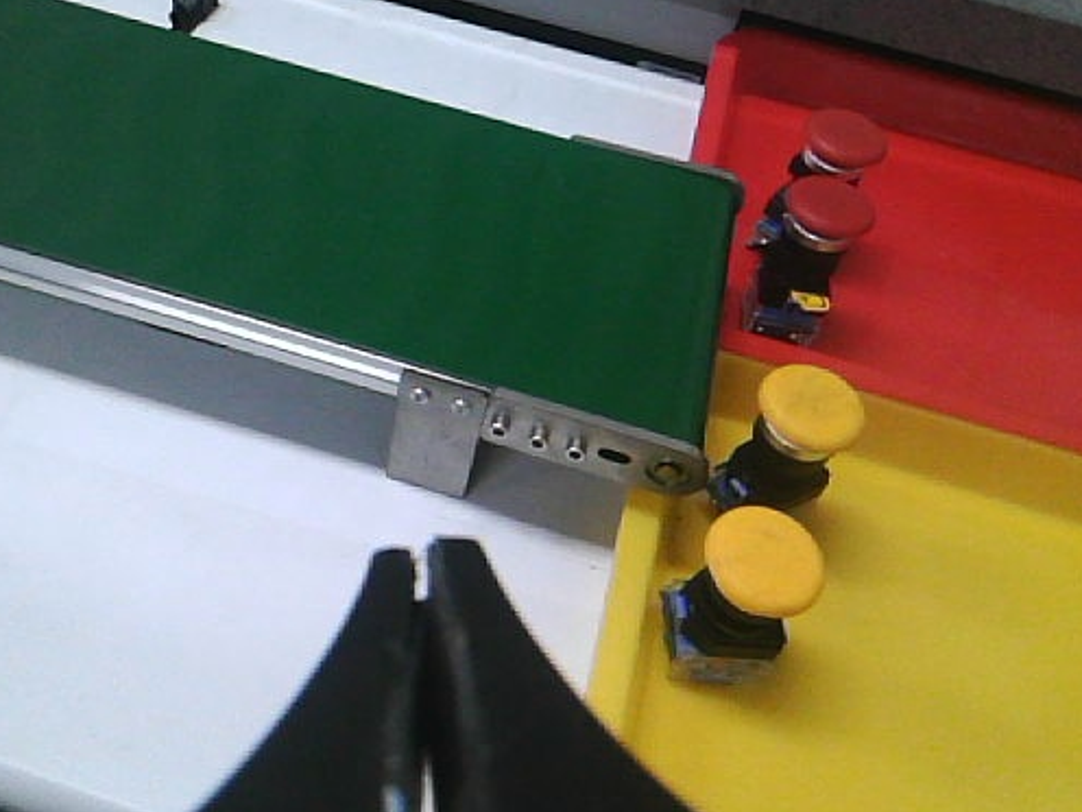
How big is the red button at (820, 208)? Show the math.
Actual size ≈ 3.6 cm
Opposite edges: (788, 208), (873, 208)
Apparent size = 873 - 788 = 85 px
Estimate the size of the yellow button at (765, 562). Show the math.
Actual size ≈ 3.6 cm
Opposite edges: (705, 562), (821, 562)
Apparent size = 821 - 705 = 116 px
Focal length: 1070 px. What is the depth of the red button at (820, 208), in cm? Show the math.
Depth = focal length · actual size / apparent size = 1070 · 3.6 / 85 = 45.3 cm
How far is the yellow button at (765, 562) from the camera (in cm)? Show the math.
Depth = focal length · actual size / apparent size = 1070 · 3.6 / 116 = 33.2 cm
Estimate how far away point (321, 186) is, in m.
0.444
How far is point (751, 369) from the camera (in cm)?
46.1
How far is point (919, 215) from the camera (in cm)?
57.8
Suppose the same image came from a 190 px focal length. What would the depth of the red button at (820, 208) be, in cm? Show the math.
Depth = focal length · actual size / apparent size = 190 · 3.6 / 85 = 8.0 cm
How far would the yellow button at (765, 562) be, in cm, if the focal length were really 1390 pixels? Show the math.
Depth = focal length · actual size / apparent size = 1390 · 3.6 / 116 = 43.1 cm
